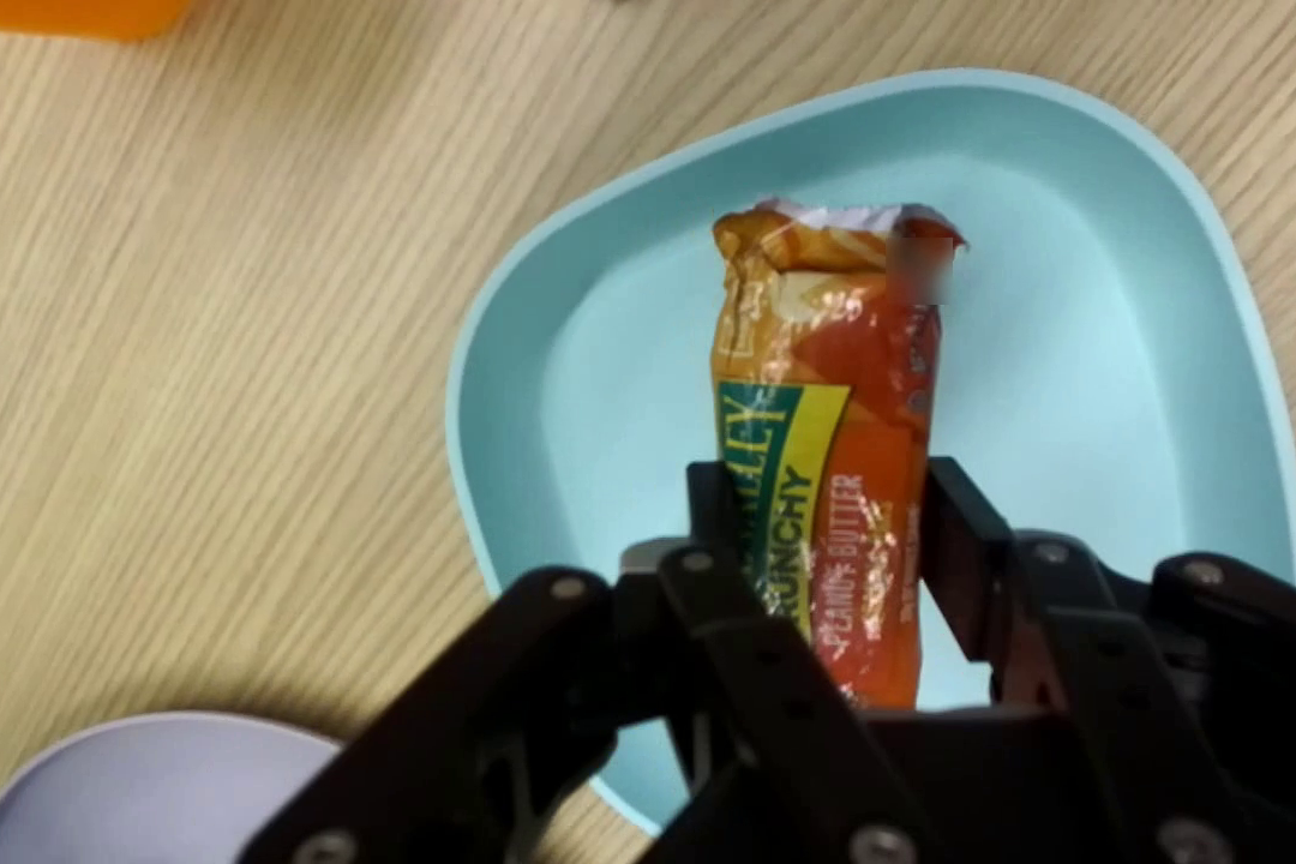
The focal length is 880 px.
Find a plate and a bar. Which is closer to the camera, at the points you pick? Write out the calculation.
Plate: pixel (627, 409), depth ≈ 24.4 cm
Bar: pixel (838, 347), depth ≈ 15.4 cm
Depths: 15.4 < 24.4
Answer: bar
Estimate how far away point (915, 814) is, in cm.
7.3
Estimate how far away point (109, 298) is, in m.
0.268
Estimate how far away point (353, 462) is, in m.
0.264
